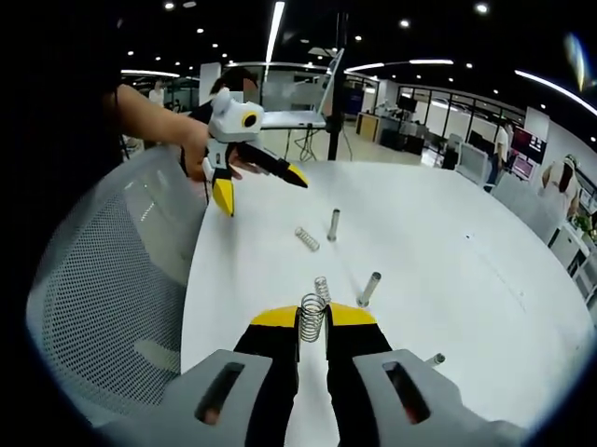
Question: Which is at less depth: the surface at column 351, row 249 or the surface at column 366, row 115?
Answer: the surface at column 351, row 249

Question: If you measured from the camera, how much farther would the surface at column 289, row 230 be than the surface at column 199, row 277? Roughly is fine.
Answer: 4 inches

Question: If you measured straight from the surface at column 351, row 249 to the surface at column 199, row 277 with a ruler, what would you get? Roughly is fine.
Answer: 10 inches

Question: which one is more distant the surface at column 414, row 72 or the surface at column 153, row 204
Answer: the surface at column 414, row 72

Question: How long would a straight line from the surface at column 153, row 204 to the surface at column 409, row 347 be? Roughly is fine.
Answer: 16 inches

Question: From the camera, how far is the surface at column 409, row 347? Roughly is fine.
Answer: 7 inches

